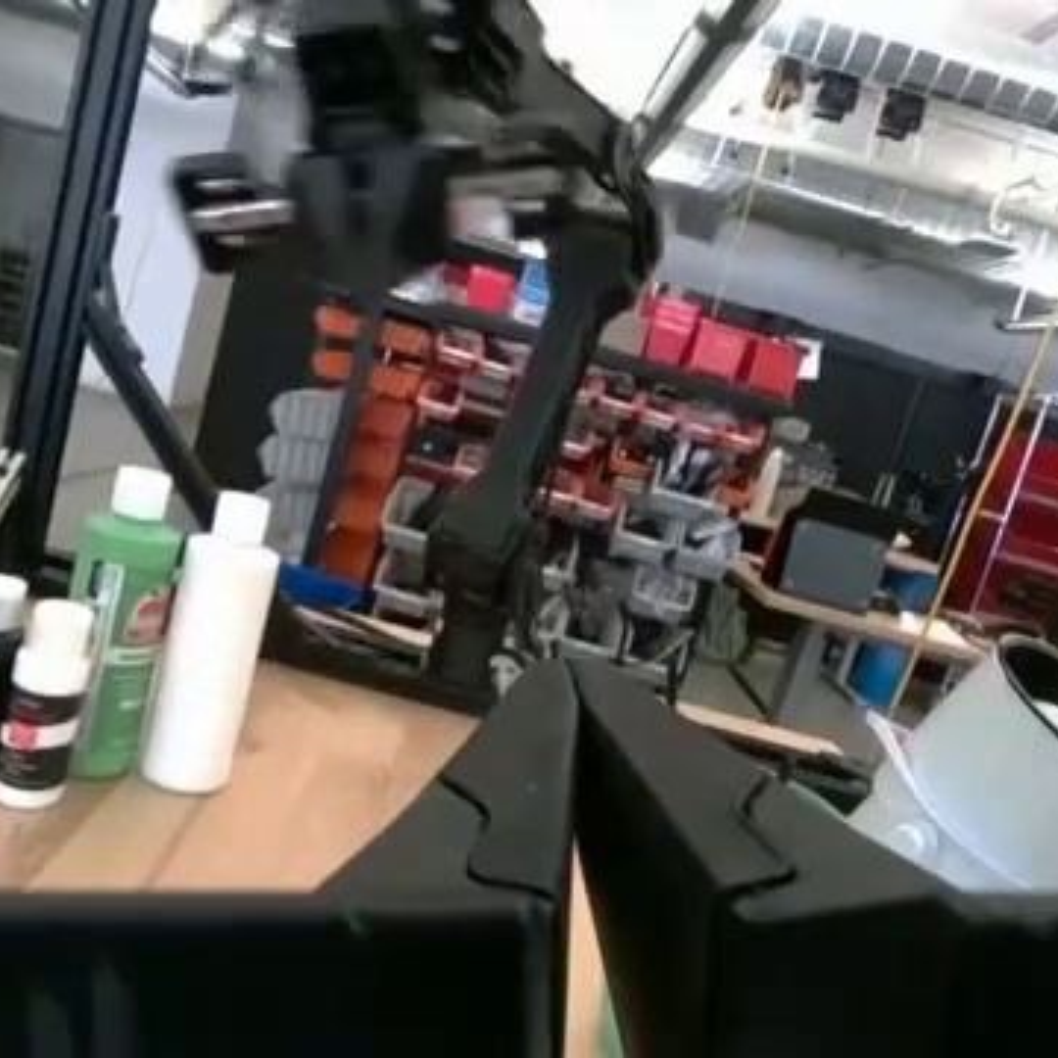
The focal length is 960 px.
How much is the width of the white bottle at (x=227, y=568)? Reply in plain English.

roughly 0.047 m

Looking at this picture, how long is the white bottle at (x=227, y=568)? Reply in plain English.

Around 0.163 m, longest side.

